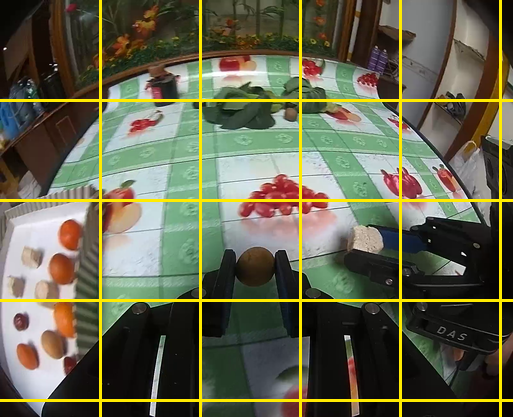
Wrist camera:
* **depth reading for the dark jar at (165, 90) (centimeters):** 31.1
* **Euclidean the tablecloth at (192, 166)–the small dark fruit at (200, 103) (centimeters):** 16.7
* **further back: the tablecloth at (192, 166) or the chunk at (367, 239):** tablecloth
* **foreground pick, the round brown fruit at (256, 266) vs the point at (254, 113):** round brown fruit at (256, 266)
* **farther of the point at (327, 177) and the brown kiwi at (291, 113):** brown kiwi at (291, 113)
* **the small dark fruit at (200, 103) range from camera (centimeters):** 31.0
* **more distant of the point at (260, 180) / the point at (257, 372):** point at (260, 180)
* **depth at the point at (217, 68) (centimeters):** 38.3
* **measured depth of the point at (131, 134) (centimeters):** 27.3
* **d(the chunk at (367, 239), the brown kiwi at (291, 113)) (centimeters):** 23.9
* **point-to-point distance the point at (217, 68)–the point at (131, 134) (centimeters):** 26.9
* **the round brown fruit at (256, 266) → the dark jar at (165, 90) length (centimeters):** 38.0
